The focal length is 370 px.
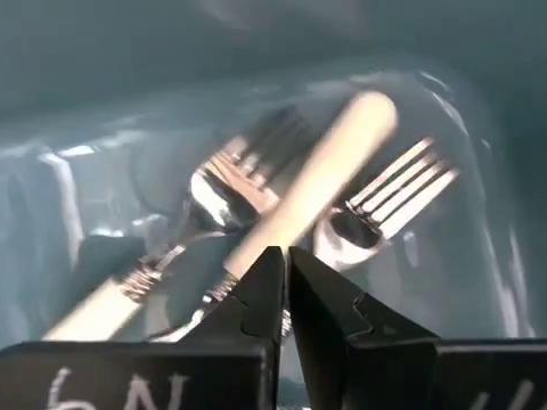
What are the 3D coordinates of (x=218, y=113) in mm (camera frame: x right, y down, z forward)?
(-19, -32, 128)

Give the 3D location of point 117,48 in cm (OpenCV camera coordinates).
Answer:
(-4.0, -4.0, 9.2)

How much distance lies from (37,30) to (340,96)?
0.093 meters

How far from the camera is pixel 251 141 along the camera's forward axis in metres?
0.128

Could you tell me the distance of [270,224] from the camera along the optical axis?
0.409 ft

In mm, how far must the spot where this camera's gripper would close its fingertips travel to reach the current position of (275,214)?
22

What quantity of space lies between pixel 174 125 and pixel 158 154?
11mm

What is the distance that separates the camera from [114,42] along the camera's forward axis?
0.090 metres

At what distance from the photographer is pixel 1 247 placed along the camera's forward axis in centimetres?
11.7

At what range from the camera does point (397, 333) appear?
0.205 ft

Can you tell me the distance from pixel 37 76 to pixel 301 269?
8.2 centimetres

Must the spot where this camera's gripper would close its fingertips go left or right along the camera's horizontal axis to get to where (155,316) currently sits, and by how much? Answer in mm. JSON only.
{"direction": "left", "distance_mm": 45}

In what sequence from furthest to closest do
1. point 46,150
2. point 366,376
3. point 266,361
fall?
point 46,150
point 366,376
point 266,361

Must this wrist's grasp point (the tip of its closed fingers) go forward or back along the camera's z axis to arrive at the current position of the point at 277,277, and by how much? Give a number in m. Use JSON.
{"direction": "back", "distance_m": 0.026}

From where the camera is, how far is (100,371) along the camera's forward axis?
3.3 centimetres

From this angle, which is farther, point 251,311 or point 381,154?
point 381,154

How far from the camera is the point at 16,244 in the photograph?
118 millimetres

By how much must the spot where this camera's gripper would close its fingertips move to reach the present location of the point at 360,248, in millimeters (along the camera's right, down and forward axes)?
(24, -3, 18)

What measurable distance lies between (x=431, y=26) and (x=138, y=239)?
0.115m

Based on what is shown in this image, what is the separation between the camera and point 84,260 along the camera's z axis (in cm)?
12.1

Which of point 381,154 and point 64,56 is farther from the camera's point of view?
point 381,154

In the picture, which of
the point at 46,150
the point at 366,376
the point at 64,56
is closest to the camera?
the point at 366,376

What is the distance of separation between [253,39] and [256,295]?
0.071 m

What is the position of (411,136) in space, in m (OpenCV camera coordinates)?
(0.050, -0.025, 0.137)

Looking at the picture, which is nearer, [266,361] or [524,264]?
[266,361]

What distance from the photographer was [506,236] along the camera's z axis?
0.465 ft
